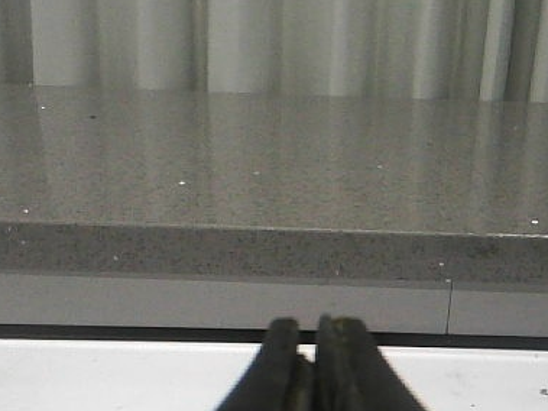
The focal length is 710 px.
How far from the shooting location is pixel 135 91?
1108 mm

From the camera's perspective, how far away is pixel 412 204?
0.584m

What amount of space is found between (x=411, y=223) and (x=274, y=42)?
0.593m

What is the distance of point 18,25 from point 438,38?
633 millimetres

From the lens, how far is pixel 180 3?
1066 mm

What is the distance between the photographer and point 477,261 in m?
0.525

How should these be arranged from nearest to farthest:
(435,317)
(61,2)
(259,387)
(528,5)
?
1. (259,387)
2. (435,317)
3. (528,5)
4. (61,2)

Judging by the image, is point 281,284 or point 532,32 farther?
point 532,32

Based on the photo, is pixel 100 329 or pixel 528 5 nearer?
pixel 100 329

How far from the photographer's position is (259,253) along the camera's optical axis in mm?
536

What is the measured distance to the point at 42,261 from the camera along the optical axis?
550mm

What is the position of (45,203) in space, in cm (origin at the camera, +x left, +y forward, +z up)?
(18.1, 57.9, 0.2)

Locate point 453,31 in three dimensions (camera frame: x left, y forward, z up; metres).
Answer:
(-0.260, 1.016, 0.253)

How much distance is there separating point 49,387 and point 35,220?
12.3 centimetres

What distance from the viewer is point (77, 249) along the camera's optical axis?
544mm

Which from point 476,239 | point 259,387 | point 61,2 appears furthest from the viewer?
point 61,2

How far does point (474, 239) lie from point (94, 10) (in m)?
0.776

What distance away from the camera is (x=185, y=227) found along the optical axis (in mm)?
533

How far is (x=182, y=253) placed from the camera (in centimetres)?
54.0

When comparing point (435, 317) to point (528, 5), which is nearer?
point (435, 317)

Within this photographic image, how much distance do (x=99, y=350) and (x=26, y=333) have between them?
0.067 m

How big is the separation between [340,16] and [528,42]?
277mm

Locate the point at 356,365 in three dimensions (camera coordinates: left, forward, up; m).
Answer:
(-0.011, 0.096, -0.022)
